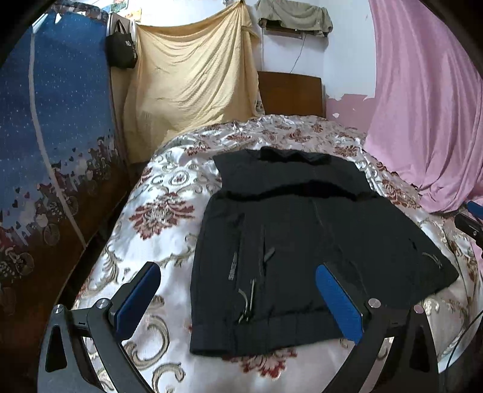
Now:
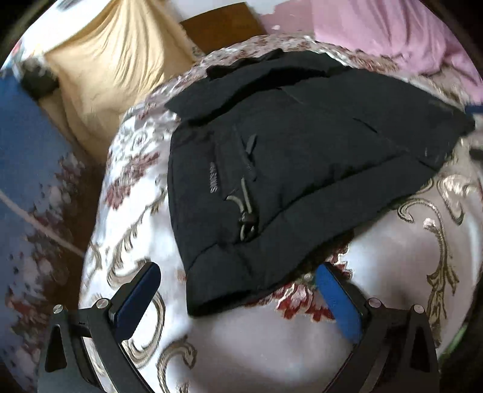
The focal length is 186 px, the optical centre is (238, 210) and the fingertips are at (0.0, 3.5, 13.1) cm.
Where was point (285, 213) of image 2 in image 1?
[271, 319]
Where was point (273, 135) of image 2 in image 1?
[287, 254]
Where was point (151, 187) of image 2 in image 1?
[180, 240]
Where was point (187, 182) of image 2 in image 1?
[212, 258]
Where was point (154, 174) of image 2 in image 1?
[185, 230]
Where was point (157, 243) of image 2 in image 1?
[173, 291]
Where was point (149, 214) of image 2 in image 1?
[173, 264]
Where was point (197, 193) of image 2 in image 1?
[217, 272]
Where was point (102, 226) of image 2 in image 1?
[124, 243]
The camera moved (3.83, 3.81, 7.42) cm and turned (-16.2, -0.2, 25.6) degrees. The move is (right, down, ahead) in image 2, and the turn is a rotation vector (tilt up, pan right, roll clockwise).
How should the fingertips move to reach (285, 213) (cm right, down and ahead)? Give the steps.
Same point in image 1: (271, 319)
Lens distortion: too large to triangulate
Depth by eye ≈ 11.2 cm
Right of the camera = (x - centre x) · depth / focal length = (285 - 238) · 11.2 / 186 = 2.8 cm
Down from the camera = (y - centre y) · depth / focal length = (213 - 210) · 11.2 / 186 = 0.2 cm
From the fingertips = (right, down, depth) - fingertips = (2.8, 0.2, 11.2) - (0.0, 3.5, 13.1) = (2.8, -3.3, -1.9) cm
Between the fingers? no
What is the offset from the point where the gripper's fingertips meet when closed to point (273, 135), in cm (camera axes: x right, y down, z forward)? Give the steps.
Same point in image 1: (287, 254)
Lens distortion: too large to triangulate
Depth by eye ≈ 17.2 cm
Right of the camera ≈ 3.5 cm
Down from the camera ≈ -7.5 cm
From the fingertips = (right, down, depth) - fingertips = (3.5, -7.5, 17.2) - (0.0, 3.5, 13.1) = (3.5, -11.0, 4.1) cm
Between the fingers? no
